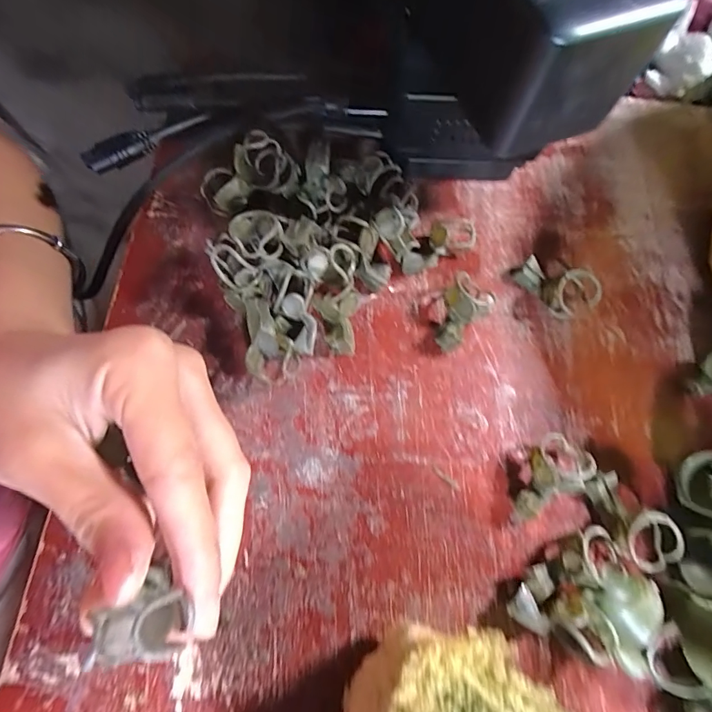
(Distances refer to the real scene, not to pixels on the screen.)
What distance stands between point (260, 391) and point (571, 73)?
162mm

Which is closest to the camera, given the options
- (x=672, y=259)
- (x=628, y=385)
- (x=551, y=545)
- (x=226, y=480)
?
(x=226, y=480)

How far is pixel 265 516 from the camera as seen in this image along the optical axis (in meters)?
0.17

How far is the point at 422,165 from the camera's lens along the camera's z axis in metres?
0.21

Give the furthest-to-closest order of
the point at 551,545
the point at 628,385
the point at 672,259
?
the point at 672,259 → the point at 628,385 → the point at 551,545

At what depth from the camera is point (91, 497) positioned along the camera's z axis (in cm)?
11.2

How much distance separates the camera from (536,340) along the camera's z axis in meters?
0.20

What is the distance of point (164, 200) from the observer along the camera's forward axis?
0.681ft

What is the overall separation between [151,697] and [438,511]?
12.6cm

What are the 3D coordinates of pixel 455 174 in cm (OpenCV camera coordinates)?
(5.3, -9.7, 21.7)

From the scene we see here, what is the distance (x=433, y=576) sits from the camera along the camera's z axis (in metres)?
0.16

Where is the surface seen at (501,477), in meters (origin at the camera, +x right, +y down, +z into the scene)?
(0.063, 0.053, 0.176)

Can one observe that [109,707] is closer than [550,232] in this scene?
Yes

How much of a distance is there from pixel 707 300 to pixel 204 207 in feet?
0.84

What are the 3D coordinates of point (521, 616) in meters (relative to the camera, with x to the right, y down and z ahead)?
(0.061, 0.097, 0.151)

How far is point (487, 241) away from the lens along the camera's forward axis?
209 millimetres

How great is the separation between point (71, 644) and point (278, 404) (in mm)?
116

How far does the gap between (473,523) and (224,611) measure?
0.343ft

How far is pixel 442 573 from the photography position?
0.16 metres

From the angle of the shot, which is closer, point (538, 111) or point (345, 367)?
point (538, 111)

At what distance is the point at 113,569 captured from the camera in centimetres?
10.1

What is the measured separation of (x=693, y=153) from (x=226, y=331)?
26.8cm

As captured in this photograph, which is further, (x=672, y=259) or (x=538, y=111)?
(x=672, y=259)
